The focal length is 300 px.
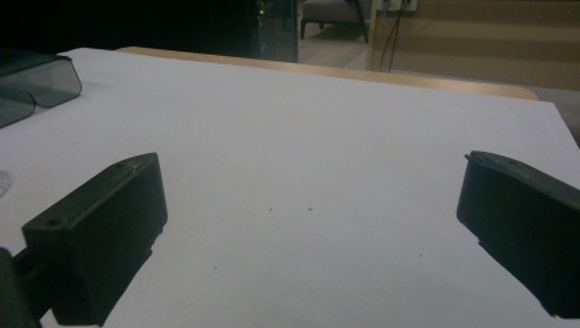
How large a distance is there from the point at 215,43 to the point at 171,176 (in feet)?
4.236

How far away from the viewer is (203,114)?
13.10 inches

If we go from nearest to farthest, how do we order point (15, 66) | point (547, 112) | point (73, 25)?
point (547, 112) → point (15, 66) → point (73, 25)

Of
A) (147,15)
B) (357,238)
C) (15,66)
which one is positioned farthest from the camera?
(147,15)

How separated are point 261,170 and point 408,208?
0.113m

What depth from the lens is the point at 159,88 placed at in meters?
0.406

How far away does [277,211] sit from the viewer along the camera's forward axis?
0.659 feet

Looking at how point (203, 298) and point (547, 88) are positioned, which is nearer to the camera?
point (203, 298)

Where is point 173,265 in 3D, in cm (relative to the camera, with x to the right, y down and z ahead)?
(-6.6, 5.8, 16.8)

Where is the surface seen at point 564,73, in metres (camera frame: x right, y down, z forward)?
(1.114, -0.368, 1.200)

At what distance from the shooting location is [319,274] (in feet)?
0.520

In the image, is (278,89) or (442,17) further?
(442,17)

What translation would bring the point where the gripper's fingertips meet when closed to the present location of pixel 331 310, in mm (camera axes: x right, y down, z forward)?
(11, 64, 29)

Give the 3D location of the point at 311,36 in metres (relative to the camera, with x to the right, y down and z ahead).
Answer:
(0.249, -1.471, 3.419)

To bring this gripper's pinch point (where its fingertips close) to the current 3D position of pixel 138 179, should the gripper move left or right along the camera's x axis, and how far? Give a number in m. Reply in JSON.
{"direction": "left", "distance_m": 0.047}

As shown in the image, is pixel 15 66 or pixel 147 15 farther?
pixel 147 15

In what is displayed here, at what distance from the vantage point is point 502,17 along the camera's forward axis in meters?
1.195

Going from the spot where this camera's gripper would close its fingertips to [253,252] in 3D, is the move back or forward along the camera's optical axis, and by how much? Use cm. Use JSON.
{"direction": "forward", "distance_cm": 6.1}

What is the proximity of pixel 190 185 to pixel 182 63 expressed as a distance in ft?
1.140

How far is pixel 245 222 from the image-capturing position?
19.3 centimetres

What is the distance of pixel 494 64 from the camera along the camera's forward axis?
128.6cm

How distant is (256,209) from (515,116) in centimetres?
26.9

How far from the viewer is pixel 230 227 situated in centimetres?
19.0

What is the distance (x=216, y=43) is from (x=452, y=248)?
4.662 feet

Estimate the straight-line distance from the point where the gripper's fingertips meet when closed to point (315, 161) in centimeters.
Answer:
13.4

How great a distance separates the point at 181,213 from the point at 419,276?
15.2 centimetres

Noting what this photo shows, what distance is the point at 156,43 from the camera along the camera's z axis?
43.00 inches
